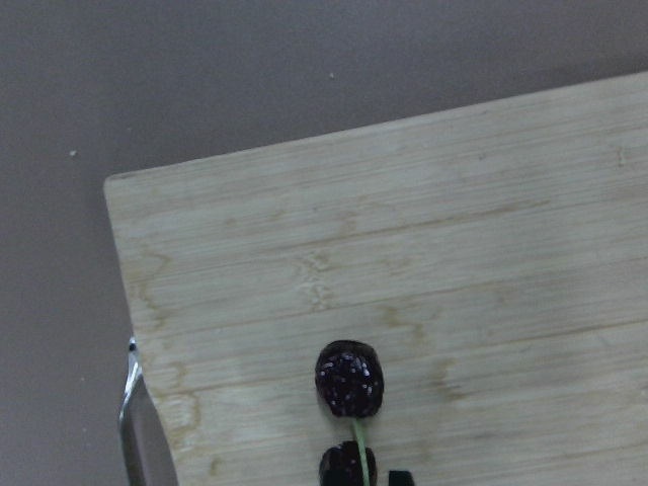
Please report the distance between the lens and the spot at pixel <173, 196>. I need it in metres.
0.173
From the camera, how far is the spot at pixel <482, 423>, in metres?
0.171
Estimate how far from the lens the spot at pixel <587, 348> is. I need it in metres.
0.167
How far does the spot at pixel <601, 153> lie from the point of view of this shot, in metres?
0.163
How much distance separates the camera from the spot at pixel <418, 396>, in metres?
0.171
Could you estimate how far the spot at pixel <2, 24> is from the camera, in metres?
0.192
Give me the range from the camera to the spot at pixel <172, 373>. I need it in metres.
0.177
